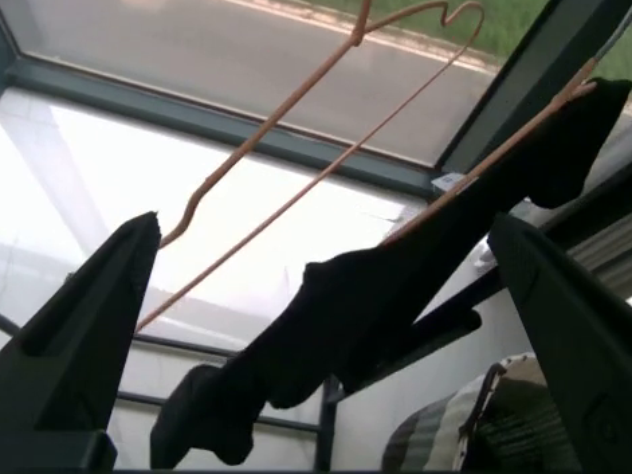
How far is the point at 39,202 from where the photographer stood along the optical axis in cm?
115.2

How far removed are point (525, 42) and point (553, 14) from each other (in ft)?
0.232

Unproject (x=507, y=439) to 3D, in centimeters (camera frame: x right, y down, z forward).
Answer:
(45.8, 48.5, 106.2)

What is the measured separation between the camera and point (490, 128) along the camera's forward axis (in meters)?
1.092

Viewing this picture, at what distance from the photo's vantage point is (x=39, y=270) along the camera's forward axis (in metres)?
1.083

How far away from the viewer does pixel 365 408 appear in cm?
111.5

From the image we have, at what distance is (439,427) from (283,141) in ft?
2.840

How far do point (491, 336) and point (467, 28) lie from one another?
815mm

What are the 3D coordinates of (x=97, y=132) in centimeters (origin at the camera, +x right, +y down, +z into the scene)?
(-65.6, -31.5, 126.4)

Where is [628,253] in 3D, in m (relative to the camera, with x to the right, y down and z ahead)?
(0.782, 0.040, 1.127)

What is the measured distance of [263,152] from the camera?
132.7cm

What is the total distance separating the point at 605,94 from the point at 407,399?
3.097 feet

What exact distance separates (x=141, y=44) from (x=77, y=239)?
553 millimetres

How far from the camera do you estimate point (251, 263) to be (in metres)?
1.199

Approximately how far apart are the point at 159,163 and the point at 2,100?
518 millimetres

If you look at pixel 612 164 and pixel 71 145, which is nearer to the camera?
pixel 612 164

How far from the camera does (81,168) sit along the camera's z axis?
1.211 meters

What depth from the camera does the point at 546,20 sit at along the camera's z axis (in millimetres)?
914

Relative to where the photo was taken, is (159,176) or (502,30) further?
(159,176)

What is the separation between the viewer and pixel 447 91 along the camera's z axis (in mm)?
1119
